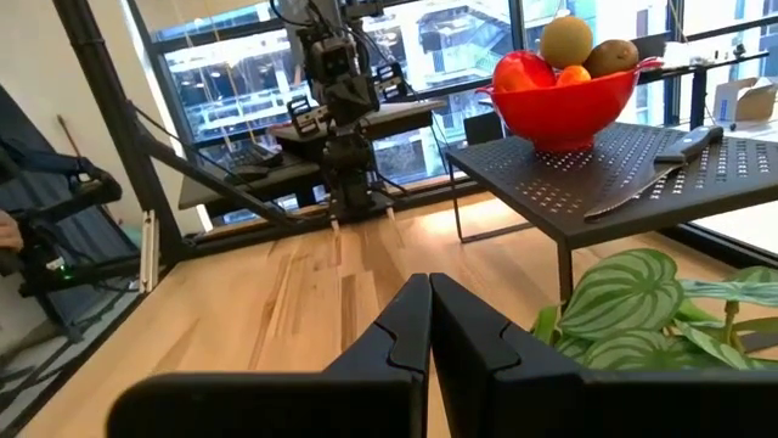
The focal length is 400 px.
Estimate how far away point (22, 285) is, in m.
0.714
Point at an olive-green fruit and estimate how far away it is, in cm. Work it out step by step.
Location: (565, 38)
Opposite edges: (540, 42), (592, 42)
Size in the image = 592 - 540 = 52 px
Real size ≈ 5.1 cm
Distance from the camera = focal length * real size / size in the image = 400 * 5.1 / 52 = 39.2 cm
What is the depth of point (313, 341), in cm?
42.1
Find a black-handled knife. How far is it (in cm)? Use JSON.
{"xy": [674, 158], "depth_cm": 30.2}
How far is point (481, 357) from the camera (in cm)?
6.2
